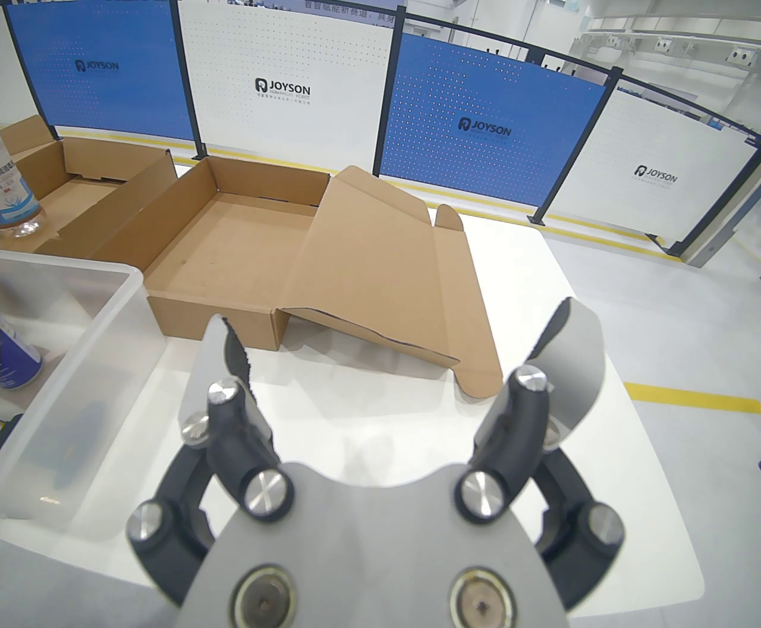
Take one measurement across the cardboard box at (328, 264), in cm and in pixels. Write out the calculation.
Actual span ≈ 48.0 cm
Endpoints: (126, 223), (480, 295)
Span in the image = √((480 − 126)² + (295 − 223)²) = 361 px
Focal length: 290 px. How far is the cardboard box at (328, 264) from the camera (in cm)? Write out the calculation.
Depth = focal length × actual span ÷ span in the image = 290 × 48.0 ÷ 361 = 38.6 cm
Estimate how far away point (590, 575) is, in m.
0.050
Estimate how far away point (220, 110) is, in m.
2.133
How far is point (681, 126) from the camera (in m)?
1.815
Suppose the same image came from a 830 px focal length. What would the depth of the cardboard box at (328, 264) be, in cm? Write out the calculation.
Depth = focal length × actual span ÷ span in the image = 830 × 48.0 ÷ 361 = 110.4 cm
